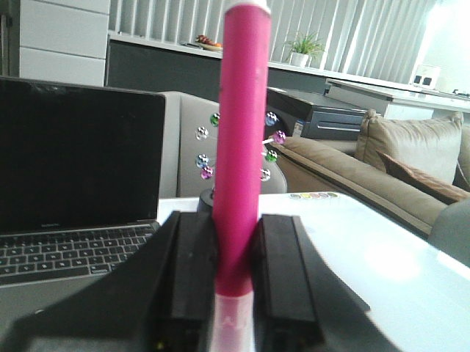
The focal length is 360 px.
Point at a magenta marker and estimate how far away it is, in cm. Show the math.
Location: (247, 29)
Edge pixels: (217, 174), (260, 177)
Span in pixels = √((260 - 217)² + (177 - 174)²) = 43 px
Actual span ≈ 1.3 cm
Depth = focal length · actual span / span in pixels = 360 · 1.3 / 43 = 10.9 cm
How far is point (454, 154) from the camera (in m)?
1.930
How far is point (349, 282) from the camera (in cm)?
54.2
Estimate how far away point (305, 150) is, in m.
1.592
